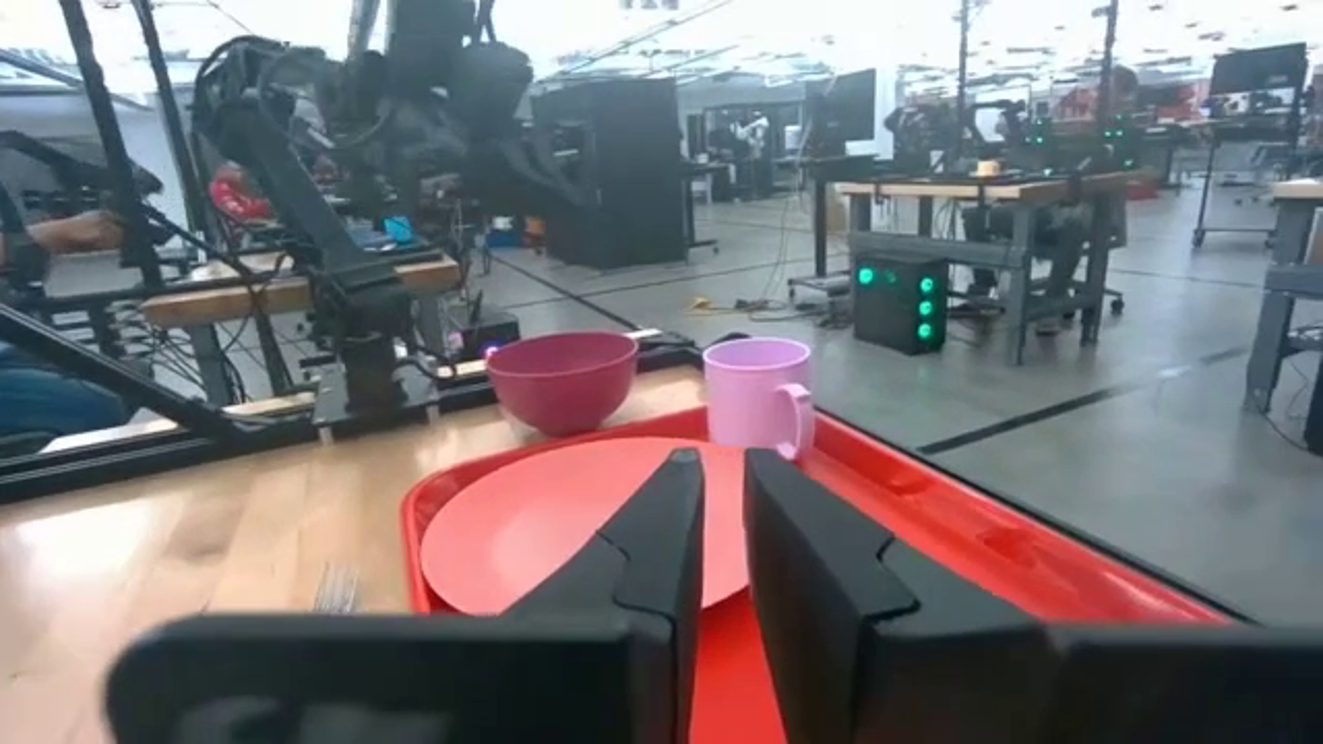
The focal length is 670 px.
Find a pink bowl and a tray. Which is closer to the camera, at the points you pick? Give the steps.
Pink bowl: pixel (552, 389), depth: about 61.7 cm
Tray: pixel (1049, 575), depth: about 38.3 cm
Depths: 38.3 < 61.7
Closer to the camera: tray
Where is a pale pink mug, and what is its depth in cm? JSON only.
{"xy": [741, 410], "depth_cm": 53.2}
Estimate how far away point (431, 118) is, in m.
0.526
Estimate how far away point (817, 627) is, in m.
0.072
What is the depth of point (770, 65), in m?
5.668
